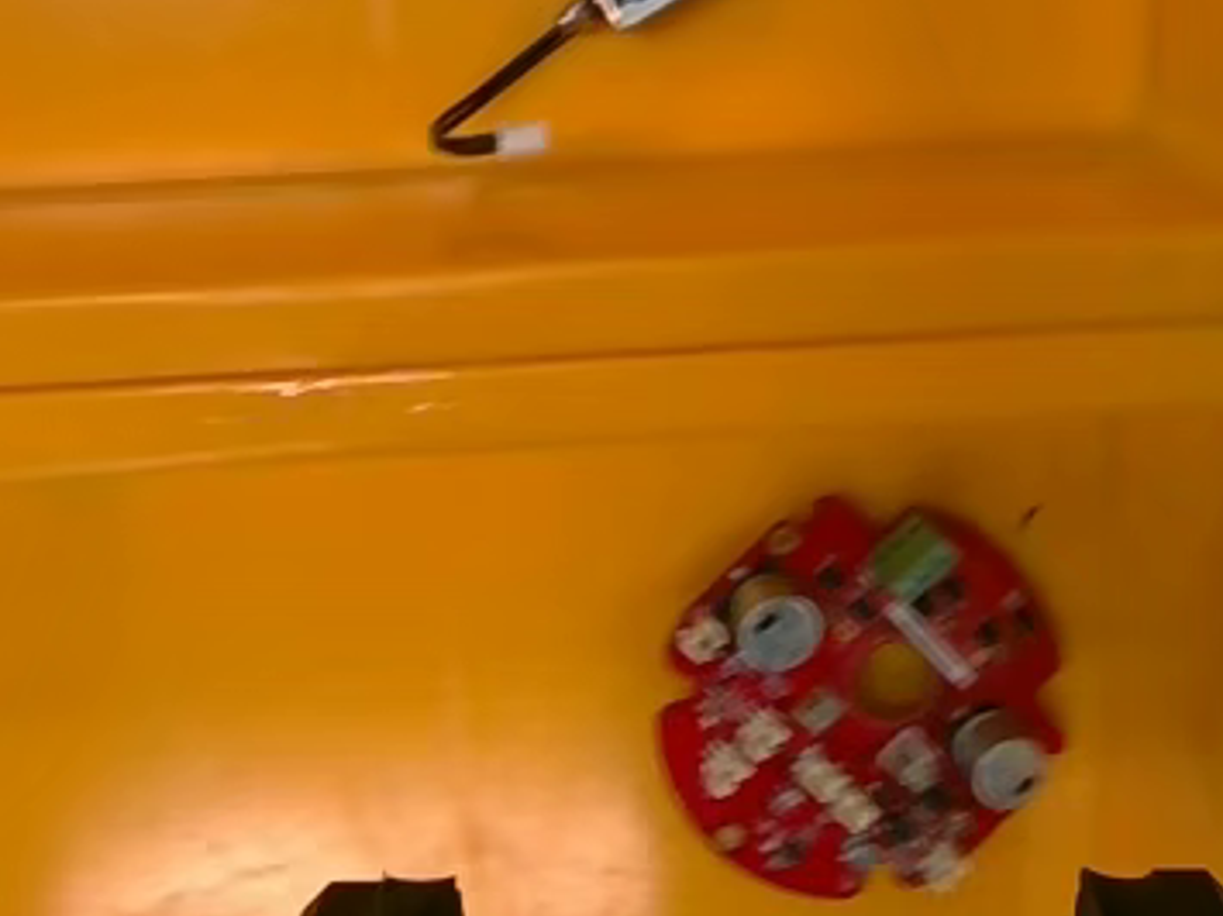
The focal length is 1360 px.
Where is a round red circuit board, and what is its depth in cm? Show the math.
Location: (838, 700)
Endpoints: (718, 848), (1008, 559)
Span in the image = √((1008 - 718)² + (848 - 559)²) = 409 px
Physical span ≈ 9.0 cm
Distance from the camera = focal length · physical span / span in the image = 1360 · 9.0 / 409 = 29.9 cm
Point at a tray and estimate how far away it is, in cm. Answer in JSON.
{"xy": [201, 669], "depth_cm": 29.6}
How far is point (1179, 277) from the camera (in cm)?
22.0
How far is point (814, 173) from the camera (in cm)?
26.5
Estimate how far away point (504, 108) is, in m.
0.27
